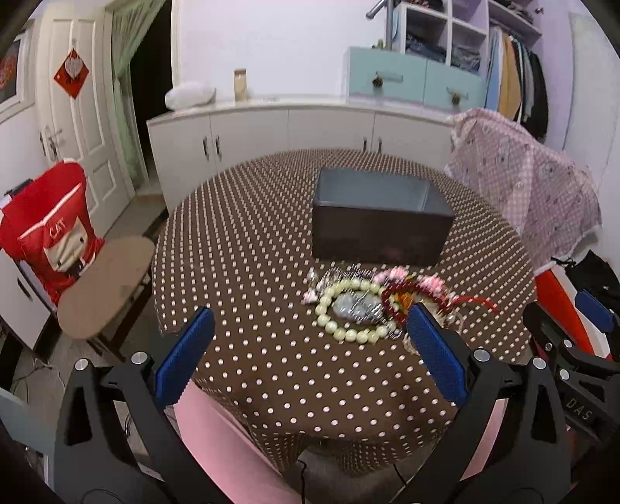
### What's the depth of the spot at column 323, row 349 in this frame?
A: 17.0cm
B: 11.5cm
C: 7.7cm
A: 17.0cm

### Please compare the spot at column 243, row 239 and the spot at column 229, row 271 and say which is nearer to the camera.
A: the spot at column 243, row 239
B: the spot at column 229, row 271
B: the spot at column 229, row 271

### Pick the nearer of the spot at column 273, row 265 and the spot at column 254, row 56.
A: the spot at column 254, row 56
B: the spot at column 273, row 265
B: the spot at column 273, row 265

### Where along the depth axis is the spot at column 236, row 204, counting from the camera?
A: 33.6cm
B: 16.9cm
A: 33.6cm

